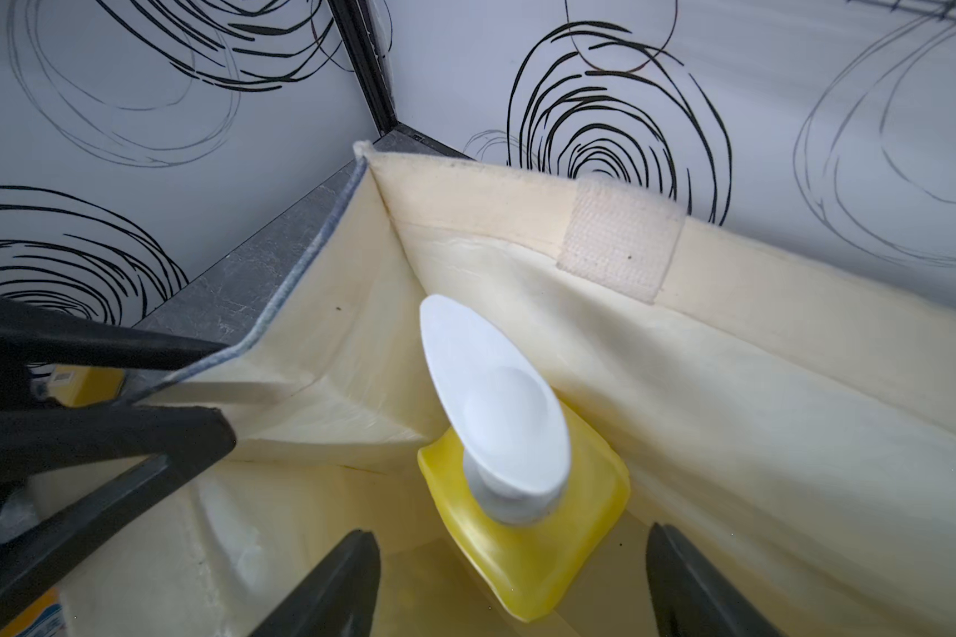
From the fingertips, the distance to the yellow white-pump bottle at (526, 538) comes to 0.04 meters.
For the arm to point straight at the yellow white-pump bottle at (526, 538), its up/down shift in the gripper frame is 0.03 meters down.
